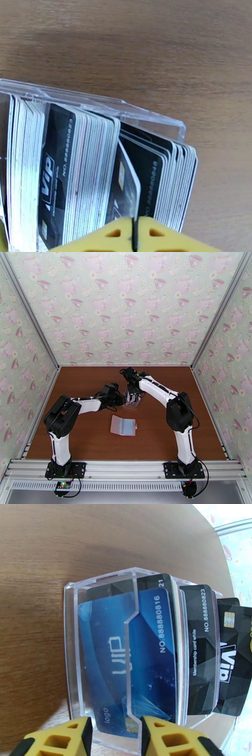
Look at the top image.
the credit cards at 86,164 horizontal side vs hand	left
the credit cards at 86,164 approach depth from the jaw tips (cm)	2.5
